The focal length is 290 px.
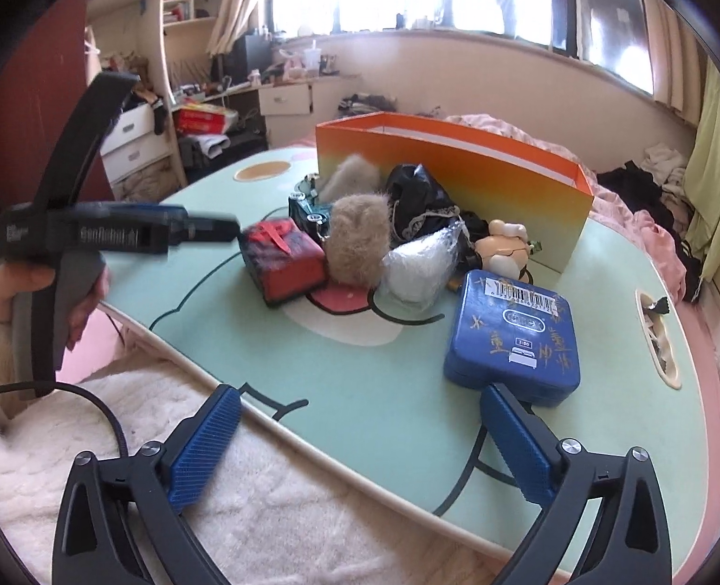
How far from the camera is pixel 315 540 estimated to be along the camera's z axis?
0.07m

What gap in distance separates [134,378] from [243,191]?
243 millimetres

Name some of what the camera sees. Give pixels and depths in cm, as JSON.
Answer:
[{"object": "mint-green table", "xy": [361, 383], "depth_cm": 12.6}, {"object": "black pouch", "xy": [421, 197], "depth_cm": 18.2}, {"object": "blue tin", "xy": [514, 327], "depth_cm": 12.0}, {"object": "small doll", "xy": [505, 248], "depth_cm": 16.0}, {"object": "open orange box", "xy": [454, 160], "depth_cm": 19.1}]

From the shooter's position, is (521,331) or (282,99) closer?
(521,331)

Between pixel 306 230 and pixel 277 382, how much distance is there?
0.347 ft

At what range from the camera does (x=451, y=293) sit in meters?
0.17

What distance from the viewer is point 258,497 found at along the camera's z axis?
0.251 ft

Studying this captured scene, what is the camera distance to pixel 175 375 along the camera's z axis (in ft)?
0.37

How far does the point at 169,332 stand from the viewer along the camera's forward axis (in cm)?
14.6

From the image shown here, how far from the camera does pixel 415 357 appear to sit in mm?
136

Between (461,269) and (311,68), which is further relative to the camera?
(311,68)

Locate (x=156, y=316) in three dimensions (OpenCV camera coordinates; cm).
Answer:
(-13.3, 1.4, 15.5)

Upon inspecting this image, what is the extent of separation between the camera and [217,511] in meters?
0.07

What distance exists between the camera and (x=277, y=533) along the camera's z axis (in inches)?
2.65

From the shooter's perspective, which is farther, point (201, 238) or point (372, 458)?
point (201, 238)

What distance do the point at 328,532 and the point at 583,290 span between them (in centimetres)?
22.6

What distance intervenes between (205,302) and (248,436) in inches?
4.00

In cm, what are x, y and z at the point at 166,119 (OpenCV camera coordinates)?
(-119.3, -109.1, 124.3)
